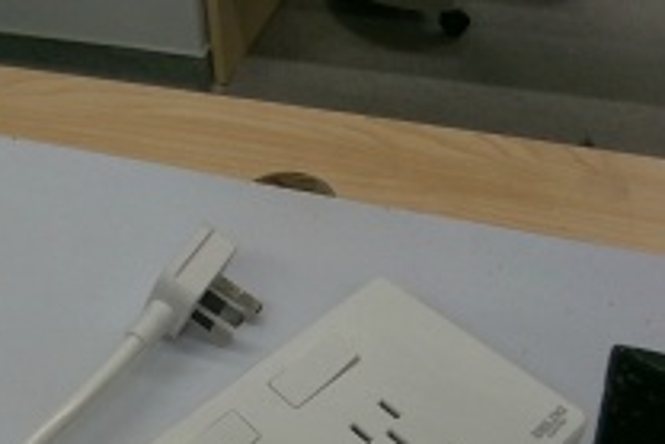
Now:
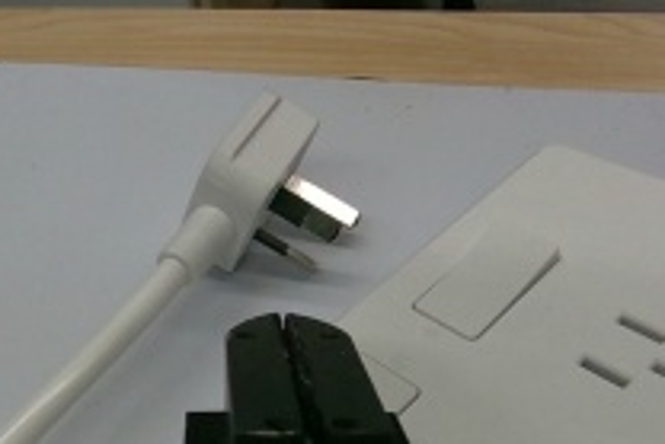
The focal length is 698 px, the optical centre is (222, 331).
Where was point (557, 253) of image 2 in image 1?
[358, 356]
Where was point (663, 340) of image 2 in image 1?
[397, 417]
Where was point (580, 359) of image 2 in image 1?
[350, 424]
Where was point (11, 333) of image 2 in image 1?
[29, 367]
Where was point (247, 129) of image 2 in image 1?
[188, 254]
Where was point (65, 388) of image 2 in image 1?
[64, 416]
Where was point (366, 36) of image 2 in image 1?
[307, 134]
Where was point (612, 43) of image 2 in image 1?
[485, 162]
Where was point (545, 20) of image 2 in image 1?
[442, 135]
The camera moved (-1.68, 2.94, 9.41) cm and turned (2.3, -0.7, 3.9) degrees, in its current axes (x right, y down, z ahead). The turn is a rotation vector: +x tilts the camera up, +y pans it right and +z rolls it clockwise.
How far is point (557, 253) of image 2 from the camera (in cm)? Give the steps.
Same point in image 1: (358, 356)
Lens distortion: small
Without the rotation = (358, 356) rotated by (-2.3, 0.7, -3.9) degrees = (369, 375)
Disparity in x = 369 - 557 = -188 px
Pixels from centre = 369 - 222 = 147 px
Depth = (focal length * move right - pixels from centre * move ahead) / disparity = (698 * (-1.68) - 147 * 9.41) / (-188) = (-1172.64 - 1383.27) / (-188) = -2555.91 / (-188) = 13.6 cm
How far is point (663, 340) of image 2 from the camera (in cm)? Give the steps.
Same point in image 1: (397, 417)
Lens distortion: small
Without the rotation = (397, 417) rotated by (-2.3, 0.7, -3.9) degrees = (414, 433)
Disparity in x = 414 - 663 = -249 px
Pixels from centre = 414 - 222 = 192 px
Depth = (focal length * move right - pixels from centre * move ahead) / disparity = (698 * (-1.68) - 192 * 9.41) / (-249) = (-1172.64 - 1806.72) / (-249) = -2979.36 / (-249) = 12.0 cm
